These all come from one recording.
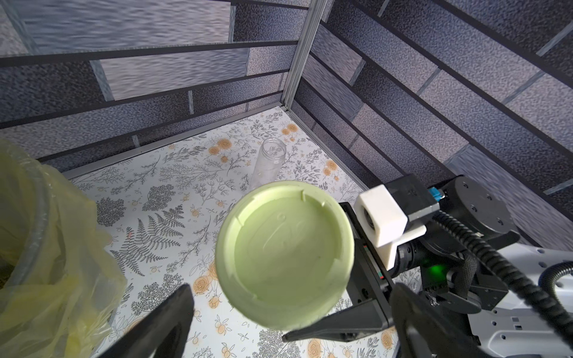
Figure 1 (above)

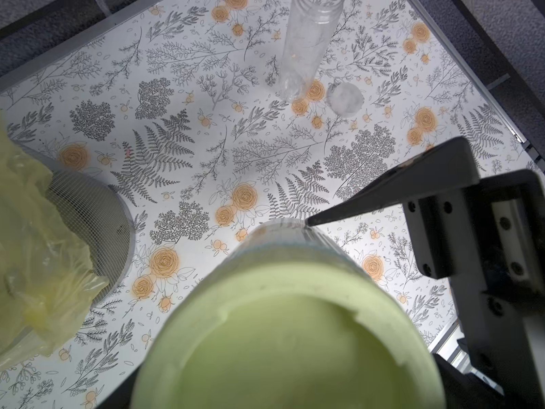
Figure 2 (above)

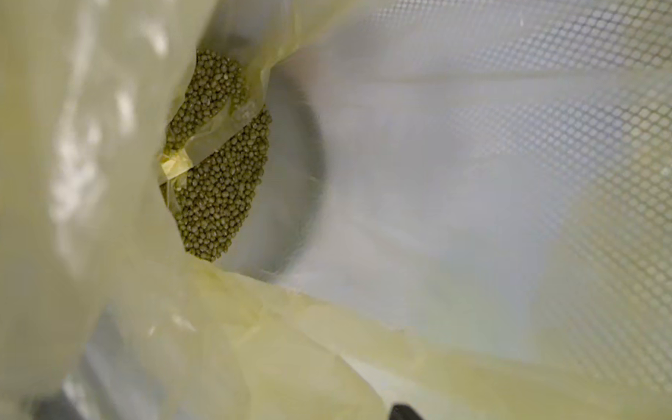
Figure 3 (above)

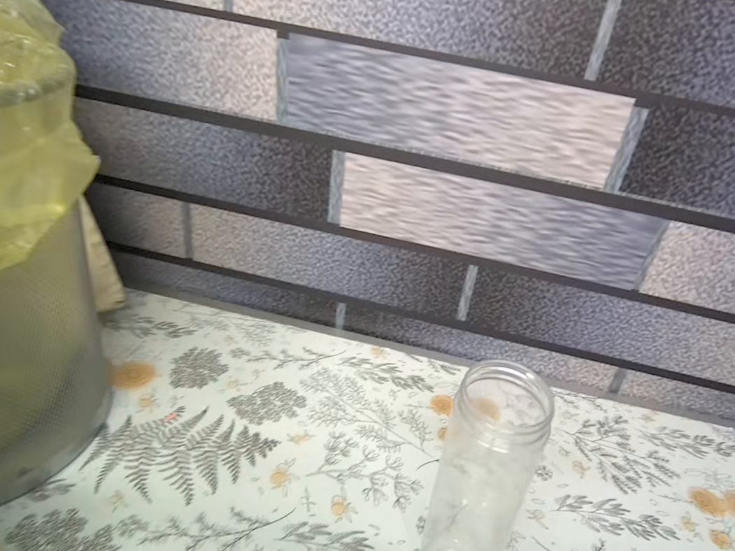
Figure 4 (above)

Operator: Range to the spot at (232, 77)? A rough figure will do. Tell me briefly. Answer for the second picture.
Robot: Around 15 inches.
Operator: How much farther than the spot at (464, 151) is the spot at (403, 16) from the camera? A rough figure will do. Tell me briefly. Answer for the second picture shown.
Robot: Close to 14 inches.
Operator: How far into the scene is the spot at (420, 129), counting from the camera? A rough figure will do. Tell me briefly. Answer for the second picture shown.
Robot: Around 16 inches.
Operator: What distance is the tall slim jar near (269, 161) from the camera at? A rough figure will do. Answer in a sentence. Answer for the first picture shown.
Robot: It's 16 inches away.
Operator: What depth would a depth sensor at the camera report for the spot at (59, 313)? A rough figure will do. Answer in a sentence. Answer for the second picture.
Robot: That's 6 inches.
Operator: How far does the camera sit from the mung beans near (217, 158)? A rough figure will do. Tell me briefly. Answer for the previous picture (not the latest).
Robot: About 13 inches from the camera.
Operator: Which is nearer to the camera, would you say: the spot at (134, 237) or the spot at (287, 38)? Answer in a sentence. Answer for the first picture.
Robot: The nearer one is the spot at (134, 237).
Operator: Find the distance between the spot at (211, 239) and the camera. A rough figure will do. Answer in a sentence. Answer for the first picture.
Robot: The spot at (211, 239) sits about 17 inches away.
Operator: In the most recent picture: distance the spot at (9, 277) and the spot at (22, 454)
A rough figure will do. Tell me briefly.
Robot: Estimated: 6 inches.
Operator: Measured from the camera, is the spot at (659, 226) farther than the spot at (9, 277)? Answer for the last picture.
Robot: yes
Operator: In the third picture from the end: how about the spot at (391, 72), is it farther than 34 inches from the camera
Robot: no
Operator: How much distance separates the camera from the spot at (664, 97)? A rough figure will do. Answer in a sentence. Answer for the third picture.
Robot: The camera is 8 inches from the spot at (664, 97).
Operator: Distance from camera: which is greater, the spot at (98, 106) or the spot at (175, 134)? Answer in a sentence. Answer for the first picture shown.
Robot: The spot at (175, 134), it's more distant.
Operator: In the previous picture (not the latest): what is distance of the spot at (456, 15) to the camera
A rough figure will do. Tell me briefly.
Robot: 9 inches or so.
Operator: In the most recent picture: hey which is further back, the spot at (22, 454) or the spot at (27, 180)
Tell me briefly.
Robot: Farther: the spot at (22, 454)
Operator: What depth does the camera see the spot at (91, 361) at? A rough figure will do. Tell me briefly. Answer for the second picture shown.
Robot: Estimated at 13 inches.
